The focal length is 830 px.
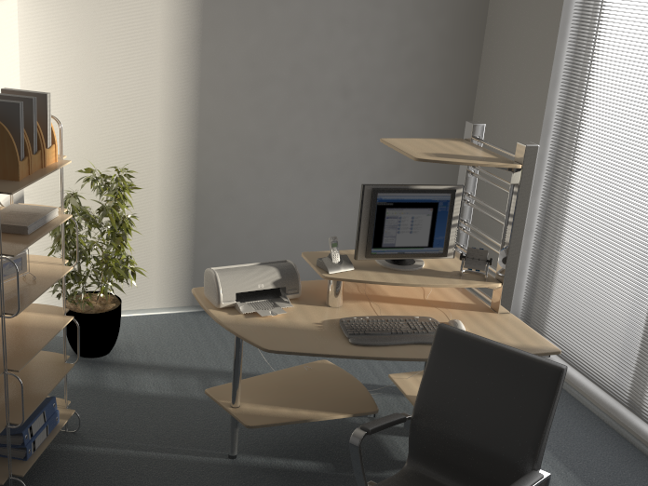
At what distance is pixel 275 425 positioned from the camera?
3760 millimetres

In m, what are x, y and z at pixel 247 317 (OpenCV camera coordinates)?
(-0.35, 0.34, 3.74)

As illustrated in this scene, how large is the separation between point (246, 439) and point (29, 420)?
1056mm

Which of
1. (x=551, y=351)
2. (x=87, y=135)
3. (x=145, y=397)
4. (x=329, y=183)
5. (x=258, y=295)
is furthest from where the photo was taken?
(x=329, y=183)

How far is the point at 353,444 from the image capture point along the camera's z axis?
111 inches

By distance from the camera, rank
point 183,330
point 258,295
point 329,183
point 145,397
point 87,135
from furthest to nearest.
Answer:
point 329,183
point 183,330
point 87,135
point 145,397
point 258,295

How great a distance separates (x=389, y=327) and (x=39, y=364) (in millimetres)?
1656

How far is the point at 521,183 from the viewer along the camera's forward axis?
3822mm

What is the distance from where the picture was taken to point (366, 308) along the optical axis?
3.95 m

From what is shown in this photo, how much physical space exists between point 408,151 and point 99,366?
2.18m

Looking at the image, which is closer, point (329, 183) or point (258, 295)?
point (258, 295)

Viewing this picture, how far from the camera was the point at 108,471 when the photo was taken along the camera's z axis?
3.77 metres

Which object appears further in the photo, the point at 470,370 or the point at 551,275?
the point at 551,275

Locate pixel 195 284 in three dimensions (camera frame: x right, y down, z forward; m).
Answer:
(-0.86, 0.28, 5.47)

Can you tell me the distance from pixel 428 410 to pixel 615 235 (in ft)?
6.77

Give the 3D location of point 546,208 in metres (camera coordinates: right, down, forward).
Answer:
(1.38, -0.22, 5.14)

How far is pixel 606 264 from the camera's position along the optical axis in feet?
15.3

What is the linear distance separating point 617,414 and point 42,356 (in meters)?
3.06

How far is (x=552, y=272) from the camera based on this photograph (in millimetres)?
5143

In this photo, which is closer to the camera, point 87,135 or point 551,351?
point 551,351

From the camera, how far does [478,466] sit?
117 inches

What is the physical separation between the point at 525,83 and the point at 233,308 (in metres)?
2.53

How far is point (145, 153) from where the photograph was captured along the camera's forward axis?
5056 mm
